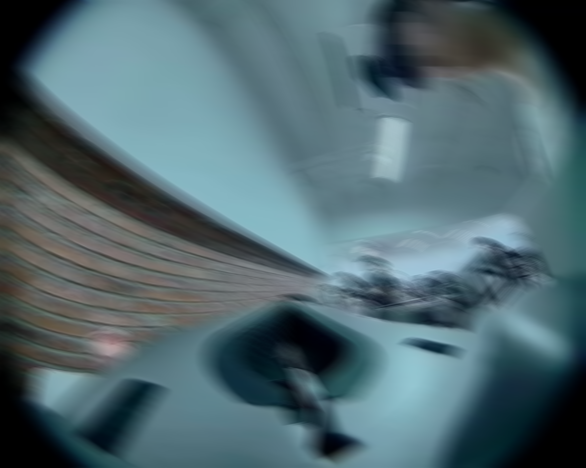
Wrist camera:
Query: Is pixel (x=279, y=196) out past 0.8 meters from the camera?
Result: yes
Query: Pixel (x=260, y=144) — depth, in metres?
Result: 1.1 meters
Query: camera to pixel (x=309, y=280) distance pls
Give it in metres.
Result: 2.5 meters
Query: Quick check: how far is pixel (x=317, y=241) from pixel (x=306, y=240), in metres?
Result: 0.8 meters
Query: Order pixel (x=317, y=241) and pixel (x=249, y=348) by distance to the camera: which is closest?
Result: pixel (x=249, y=348)
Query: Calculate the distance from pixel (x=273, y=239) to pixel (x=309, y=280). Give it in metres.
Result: 1.6 meters
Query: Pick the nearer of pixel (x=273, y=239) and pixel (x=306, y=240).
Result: pixel (x=273, y=239)
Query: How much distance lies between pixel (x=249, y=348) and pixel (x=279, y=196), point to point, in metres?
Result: 1.4 meters
